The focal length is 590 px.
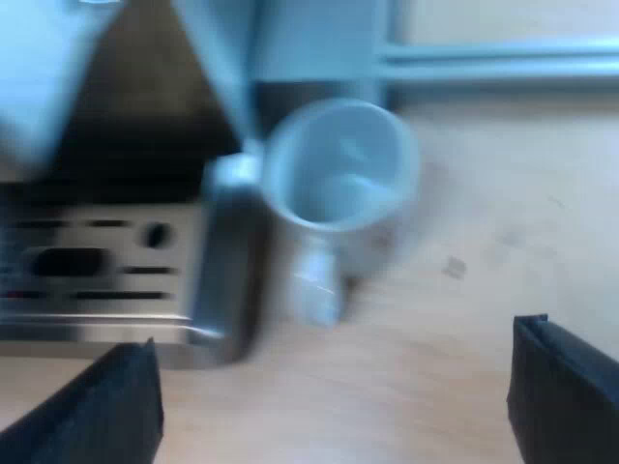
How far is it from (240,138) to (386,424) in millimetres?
196

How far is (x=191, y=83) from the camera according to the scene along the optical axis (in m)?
0.317

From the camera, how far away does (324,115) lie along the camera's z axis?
1.122 ft

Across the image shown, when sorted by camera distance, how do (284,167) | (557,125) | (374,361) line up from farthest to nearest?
1. (557,125)
2. (374,361)
3. (284,167)

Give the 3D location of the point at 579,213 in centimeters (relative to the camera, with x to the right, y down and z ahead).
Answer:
(17.1, -1.9, 38.8)

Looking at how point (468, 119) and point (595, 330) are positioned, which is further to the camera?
point (468, 119)

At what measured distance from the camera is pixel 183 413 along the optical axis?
386mm

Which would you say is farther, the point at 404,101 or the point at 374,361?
the point at 404,101

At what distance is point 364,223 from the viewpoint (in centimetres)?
30.6

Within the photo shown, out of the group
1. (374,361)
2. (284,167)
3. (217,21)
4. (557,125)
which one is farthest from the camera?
(557,125)

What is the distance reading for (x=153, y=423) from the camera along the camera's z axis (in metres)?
0.104

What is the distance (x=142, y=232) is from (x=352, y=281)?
0.140 metres

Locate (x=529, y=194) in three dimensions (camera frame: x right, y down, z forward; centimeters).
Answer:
(14.2, -3.2, 39.9)

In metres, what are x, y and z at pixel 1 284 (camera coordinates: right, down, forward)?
(-0.202, 0.027, 0.380)

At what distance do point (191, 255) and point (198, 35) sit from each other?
134mm

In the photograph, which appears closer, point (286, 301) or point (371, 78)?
point (371, 78)

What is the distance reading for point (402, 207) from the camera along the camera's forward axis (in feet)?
1.031

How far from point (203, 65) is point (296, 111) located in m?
0.100

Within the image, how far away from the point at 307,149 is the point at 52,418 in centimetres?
28.8

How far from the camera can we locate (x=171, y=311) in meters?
0.348

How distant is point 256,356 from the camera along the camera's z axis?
391mm

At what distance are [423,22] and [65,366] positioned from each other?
1.216ft

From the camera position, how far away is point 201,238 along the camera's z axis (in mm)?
364
